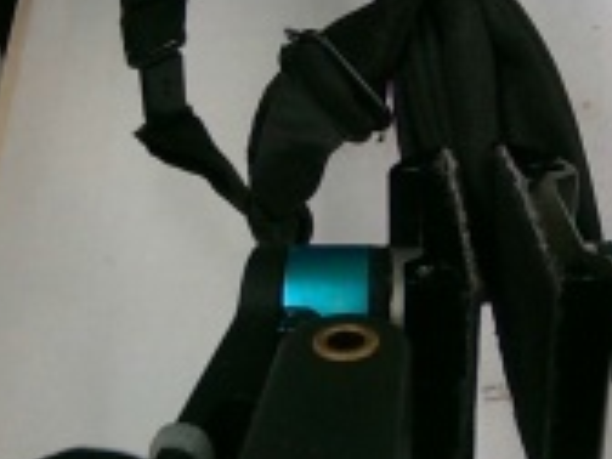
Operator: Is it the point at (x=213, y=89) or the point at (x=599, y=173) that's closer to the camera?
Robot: the point at (x=599, y=173)
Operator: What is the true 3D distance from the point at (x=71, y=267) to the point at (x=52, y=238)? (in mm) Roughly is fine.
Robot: 14 millimetres
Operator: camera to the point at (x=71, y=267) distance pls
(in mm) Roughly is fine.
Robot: 270 millimetres
